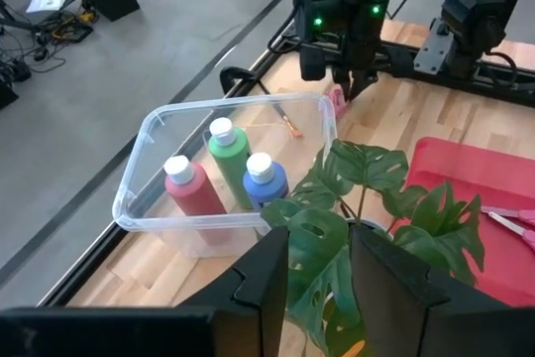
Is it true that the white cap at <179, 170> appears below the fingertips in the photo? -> No.
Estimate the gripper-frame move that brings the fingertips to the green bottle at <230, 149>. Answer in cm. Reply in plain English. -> Move 8.6 centimetres to the left, 4.3 centimetres down and 28.9 centimetres forward.
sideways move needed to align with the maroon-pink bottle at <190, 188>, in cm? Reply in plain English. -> Looks like 12.7 centimetres to the left.
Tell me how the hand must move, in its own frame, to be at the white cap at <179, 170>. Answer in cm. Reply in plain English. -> Measured from the fingertips in the end effector's frame, the white cap at <179, 170> lies 13.4 centimetres to the left, 5.3 centimetres down and 23.9 centimetres forward.
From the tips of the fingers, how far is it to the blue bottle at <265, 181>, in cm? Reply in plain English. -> That's about 24.6 centimetres.
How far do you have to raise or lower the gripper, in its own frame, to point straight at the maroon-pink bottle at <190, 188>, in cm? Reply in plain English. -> The gripper should go 7.9 centimetres down.
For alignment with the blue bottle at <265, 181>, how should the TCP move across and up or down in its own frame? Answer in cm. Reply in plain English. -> The sideways and vertical offset from the gripper's axis to the blue bottle at <265, 181> is 4.0 centimetres to the left and 6.5 centimetres down.
